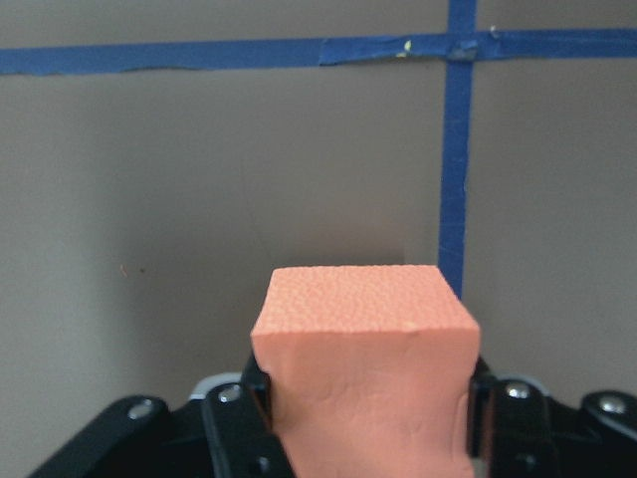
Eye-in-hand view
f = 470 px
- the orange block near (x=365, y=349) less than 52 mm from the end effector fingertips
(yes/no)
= yes
